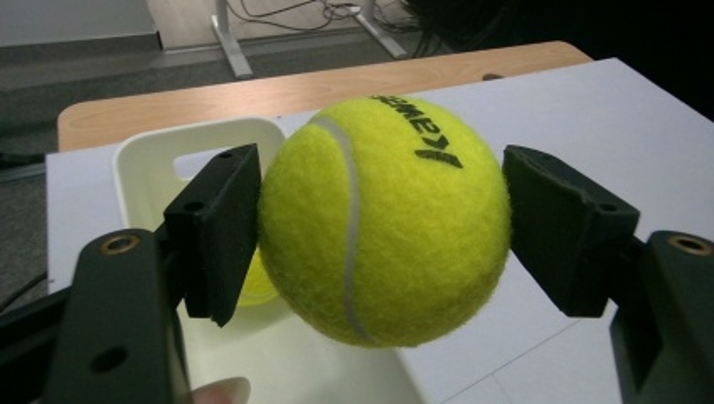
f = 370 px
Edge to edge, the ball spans 0.055 m.
